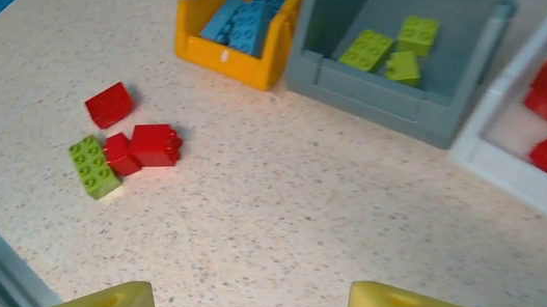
If you push the green brick at <99, 177> sideways from its right side, as seen from the camera, does it move toward the gripper or away from the gripper?
Away from the gripper.
Would the right arm have the shorter reach to the green brick at <99, 177>, if arms stood at the photo's left and right edges?
No.
If a crop mistakenly cut the small red lego at <112, 105> out of the photo, which half was kept, right or left?
Right.
